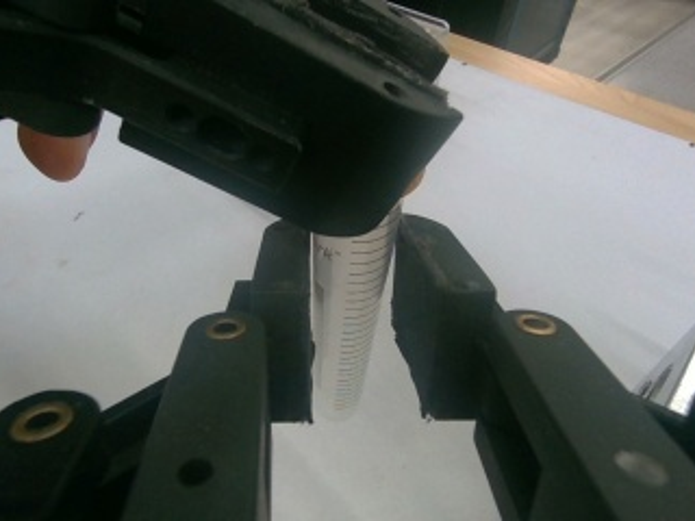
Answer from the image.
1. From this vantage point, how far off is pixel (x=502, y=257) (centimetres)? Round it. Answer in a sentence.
From where the picture was taken, pixel (x=502, y=257) is about 28 centimeters away.
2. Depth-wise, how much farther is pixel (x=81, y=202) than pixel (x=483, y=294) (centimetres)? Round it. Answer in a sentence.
Relative to the camera, pixel (x=81, y=202) is deeper than pixel (x=483, y=294) by 22 centimeters.
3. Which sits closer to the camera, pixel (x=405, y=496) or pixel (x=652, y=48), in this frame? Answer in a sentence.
Between pixel (x=405, y=496) and pixel (x=652, y=48), the one more in the foreground is pixel (x=405, y=496).
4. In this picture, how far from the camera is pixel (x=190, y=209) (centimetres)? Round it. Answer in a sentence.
From the viewpoint of this photo, pixel (x=190, y=209) is 29 centimeters away.
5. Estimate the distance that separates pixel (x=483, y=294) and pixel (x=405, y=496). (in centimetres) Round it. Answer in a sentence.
The vector from pixel (x=483, y=294) to pixel (x=405, y=496) has a length of 14 centimeters.
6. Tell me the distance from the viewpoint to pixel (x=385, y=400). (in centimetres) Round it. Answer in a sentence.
Measured from the camera, pixel (x=385, y=400) is 21 centimeters away.
